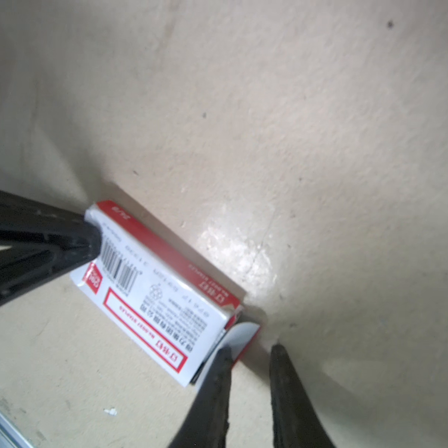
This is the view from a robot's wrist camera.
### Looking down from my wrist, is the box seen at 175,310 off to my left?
Yes

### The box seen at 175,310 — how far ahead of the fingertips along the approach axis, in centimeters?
Estimated 1.0 centimeters.

